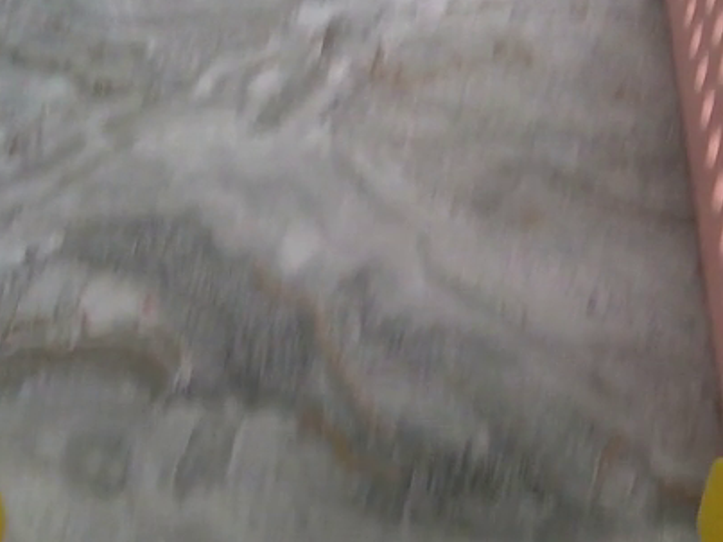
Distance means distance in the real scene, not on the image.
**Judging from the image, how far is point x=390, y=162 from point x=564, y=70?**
7 cm

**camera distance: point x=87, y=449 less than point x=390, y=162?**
Yes

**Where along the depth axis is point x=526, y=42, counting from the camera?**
25 cm

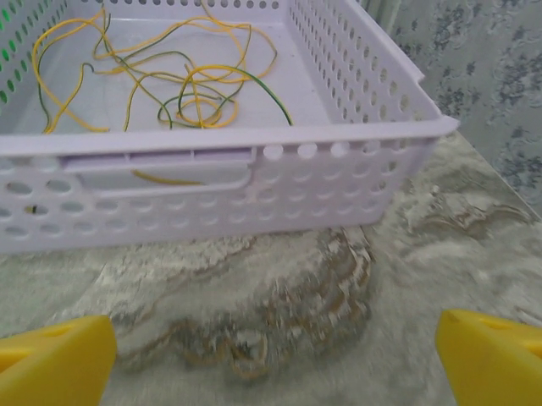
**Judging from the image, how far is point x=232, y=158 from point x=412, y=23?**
41 cm

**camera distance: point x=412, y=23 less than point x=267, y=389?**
No

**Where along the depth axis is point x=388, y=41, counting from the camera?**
19 cm

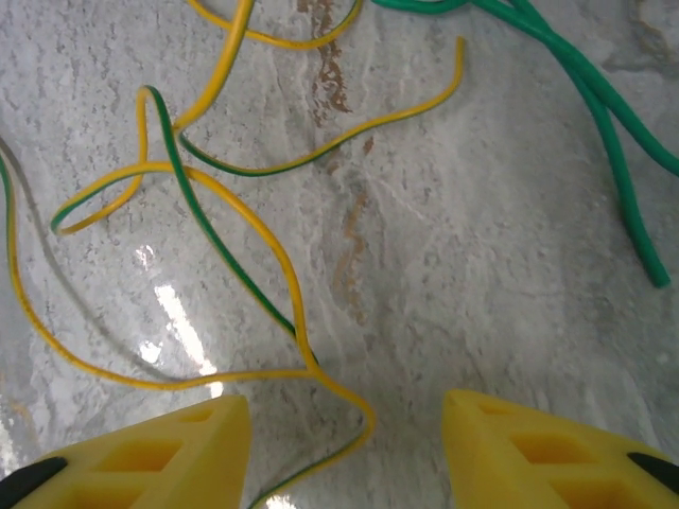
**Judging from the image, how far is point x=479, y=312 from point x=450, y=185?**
3 cm

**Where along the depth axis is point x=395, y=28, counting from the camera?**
11 cm

